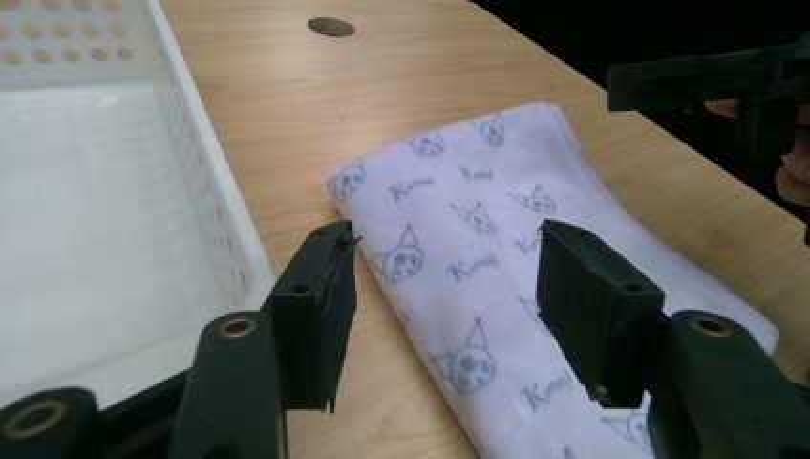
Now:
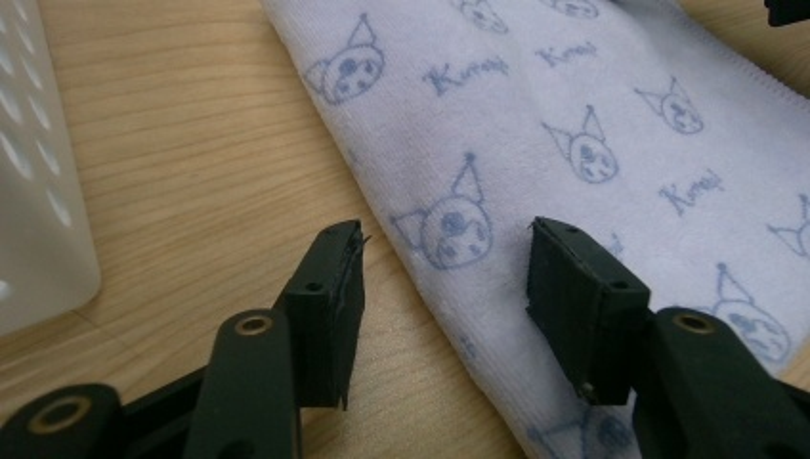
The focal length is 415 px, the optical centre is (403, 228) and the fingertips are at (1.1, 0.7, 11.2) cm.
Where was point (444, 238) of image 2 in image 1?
[462, 373]
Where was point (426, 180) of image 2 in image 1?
[452, 336]
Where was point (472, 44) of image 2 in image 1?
[476, 246]
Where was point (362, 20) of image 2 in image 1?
[407, 228]
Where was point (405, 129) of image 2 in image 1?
[438, 302]
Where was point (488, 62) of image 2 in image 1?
[485, 258]
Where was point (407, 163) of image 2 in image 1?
[440, 324]
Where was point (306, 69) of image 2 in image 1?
[372, 257]
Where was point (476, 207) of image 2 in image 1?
[483, 351]
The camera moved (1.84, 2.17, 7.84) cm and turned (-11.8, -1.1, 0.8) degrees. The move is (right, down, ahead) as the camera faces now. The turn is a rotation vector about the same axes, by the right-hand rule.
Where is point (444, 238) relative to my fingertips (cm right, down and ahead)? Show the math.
In image 1: (462, 373)
Lens distortion: small
Without the rotation = (462, 373) rotated by (11.8, 1.1, -0.8) degrees = (469, 282)
Parallax in y = 282 - 238 = 44 px
Pixels from centre = 282 - 228 = 54 px
Depth = (focal length * move down - pixels from centre * move ahead) / parallax = (415 * 2.17 - 54 * 7.84) / 44 = (900.55 - 423.36) / 44 = 477.19 / 44 = 10.8 cm
Right of the camera = (x - centre x) * depth / focal length = (444 - 403) * 10.8 / 415 = 1.1 cm
Down from the camera = (y - centre y) * depth / focal length = (238 - 228) * 10.8 / 415 = 0.3 cm
From the fingertips = (right, down, depth) - fingertips = (1.1, 0.3, 10.8) - (1.1, 0.7, 11.2) = (0.0, -0.4, -0.4) cm
Would closing now pinch that exact spot? yes
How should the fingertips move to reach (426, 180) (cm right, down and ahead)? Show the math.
In image 1: (452, 336)
Lens distortion: small
Without the rotation = (452, 336) rotated by (11.8, 1.1, -0.8) degrees = (459, 248)
Parallax in y = 248 - 180 = 68 px
Pixels from centre = 248 - 228 = 20 px
Depth = (focal length * move down - pixels from centre * move ahead) / parallax = (415 * 2.17 - 20 * 7.84) / 68 = (900.55 - 156.8) / 68 = 743.75 / 68 = 10.9 cm
Right of the camera = (x - centre x) * depth / focal length = (426 - 403) * 10.9 / 415 = 0.6 cm
Down from the camera = (y - centre y) * depth / focal length = (180 - 228) * 10.9 / 415 = -1.3 cm
From the fingertips = (right, down, depth) - fingertips = (0.6, -1.3, 10.9) - (1.1, 0.7, 11.2) = (-0.5, -2.0, -0.3) cm
Would closing now pinch that exact spot? no
